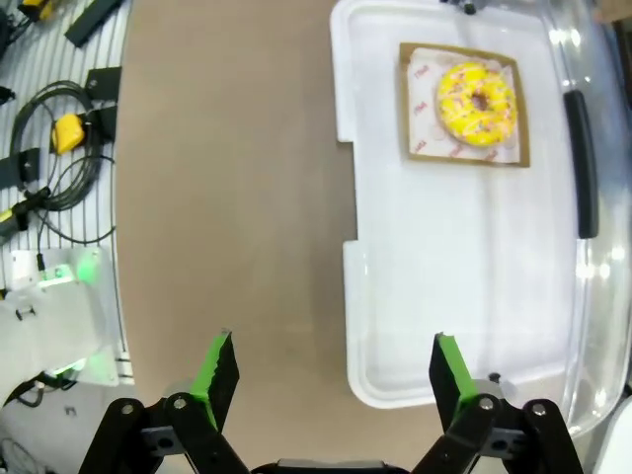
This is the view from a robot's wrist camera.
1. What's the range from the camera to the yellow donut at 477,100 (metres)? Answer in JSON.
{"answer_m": 0.331}
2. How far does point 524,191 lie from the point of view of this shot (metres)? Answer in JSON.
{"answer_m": 0.365}
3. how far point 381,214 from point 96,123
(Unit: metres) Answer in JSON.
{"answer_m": 0.477}
